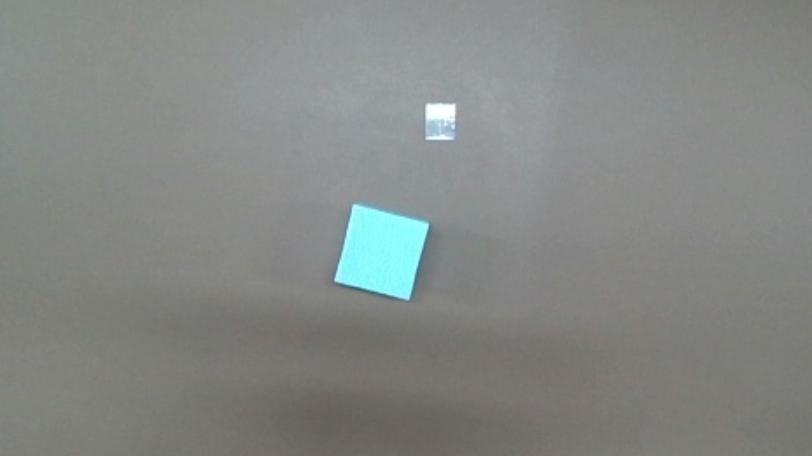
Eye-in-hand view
<question>What would you say the width of the blue block seen at (382, 248) is?
A) 3.0 cm
B) 5.7 cm</question>
<answer>B) 5.7 cm</answer>
<question>What is the distance between the camera and the blue block seen at (382, 248)?
A) 51.3 cm
B) 24.2 cm
C) 108.5 cm
D) 229.6 cm</question>
<answer>A) 51.3 cm</answer>
